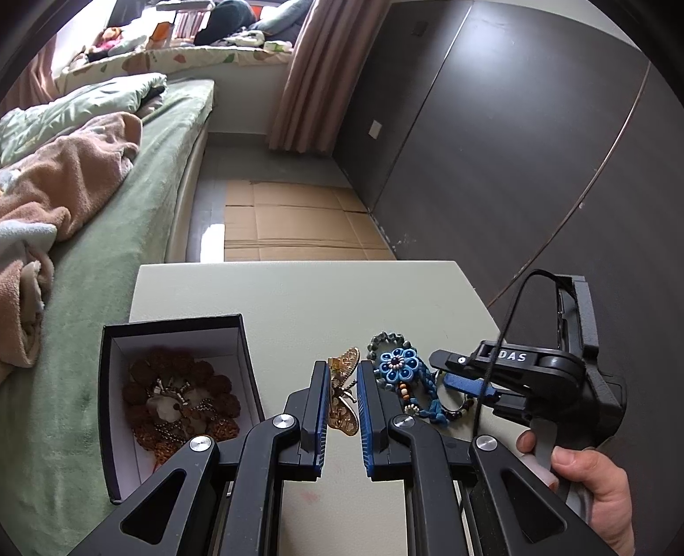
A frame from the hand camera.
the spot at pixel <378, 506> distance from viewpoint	0.156 m
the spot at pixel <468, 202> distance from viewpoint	0.784 m
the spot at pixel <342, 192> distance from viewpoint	1.416 m
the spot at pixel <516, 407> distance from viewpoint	0.192 m
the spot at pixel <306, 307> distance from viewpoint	0.272 m
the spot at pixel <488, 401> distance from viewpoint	0.216 m
